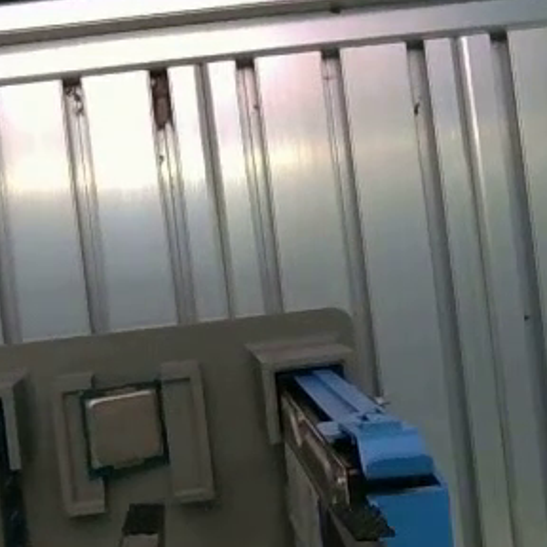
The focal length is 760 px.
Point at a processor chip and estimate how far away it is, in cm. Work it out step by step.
Location: (124, 428)
Edges: (120, 391), (129, 468)
Size in pixels = sqrt((129 - 120)^2 + (468 - 391)^2) = 78 px
Physical size: about 3.4 cm
Distance = focal length * physical size / size in pixels = 760 * 3.4 / 78 = 33.1 cm
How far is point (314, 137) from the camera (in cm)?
34.8
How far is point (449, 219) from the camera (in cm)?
34.9
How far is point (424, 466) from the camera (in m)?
0.180
